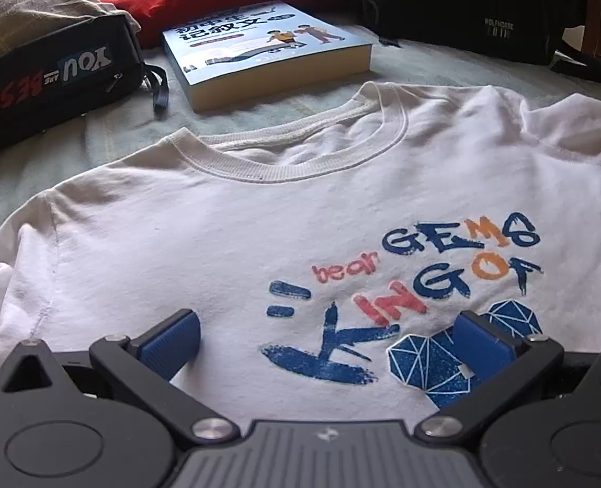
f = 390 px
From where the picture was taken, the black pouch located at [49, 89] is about 30.6cm away.
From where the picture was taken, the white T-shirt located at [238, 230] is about 19.3cm away.
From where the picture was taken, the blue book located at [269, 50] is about 35.1cm away.
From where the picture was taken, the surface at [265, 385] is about 13.3cm away.
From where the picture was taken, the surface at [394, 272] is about 16.9cm away.
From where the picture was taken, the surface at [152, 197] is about 21.9cm away.
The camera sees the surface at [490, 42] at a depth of 43.9cm.
